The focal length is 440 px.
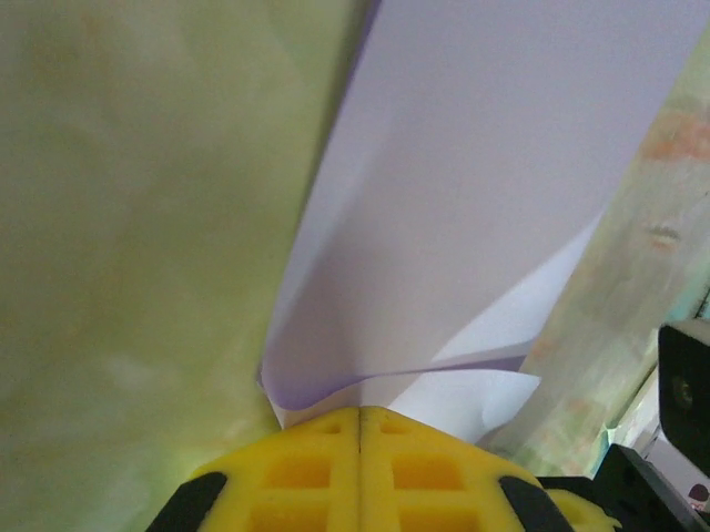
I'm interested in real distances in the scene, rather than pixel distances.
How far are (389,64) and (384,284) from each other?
0.039 m

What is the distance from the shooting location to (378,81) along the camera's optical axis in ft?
0.217

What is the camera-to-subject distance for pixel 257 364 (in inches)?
2.80

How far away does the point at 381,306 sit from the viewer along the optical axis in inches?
3.40

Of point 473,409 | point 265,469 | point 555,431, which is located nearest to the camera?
point 265,469

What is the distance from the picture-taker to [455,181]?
0.087 metres

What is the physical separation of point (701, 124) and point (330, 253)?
0.200 m

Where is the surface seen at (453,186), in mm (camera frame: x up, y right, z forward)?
(16, 20, 88)

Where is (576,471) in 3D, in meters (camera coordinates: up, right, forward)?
(-0.139, 0.149, 0.291)

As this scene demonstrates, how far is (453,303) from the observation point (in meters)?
0.104

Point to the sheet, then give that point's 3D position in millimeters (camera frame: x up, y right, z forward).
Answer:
(487, 166), at (21, 28, 93)

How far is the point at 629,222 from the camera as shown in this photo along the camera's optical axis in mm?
170

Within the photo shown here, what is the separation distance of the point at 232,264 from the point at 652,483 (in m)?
0.168

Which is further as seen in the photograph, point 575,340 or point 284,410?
point 575,340

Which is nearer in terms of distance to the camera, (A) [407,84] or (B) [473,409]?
(A) [407,84]

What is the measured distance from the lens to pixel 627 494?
15.6cm

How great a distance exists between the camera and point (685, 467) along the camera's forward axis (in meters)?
0.565

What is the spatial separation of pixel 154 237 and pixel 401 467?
5.1 centimetres
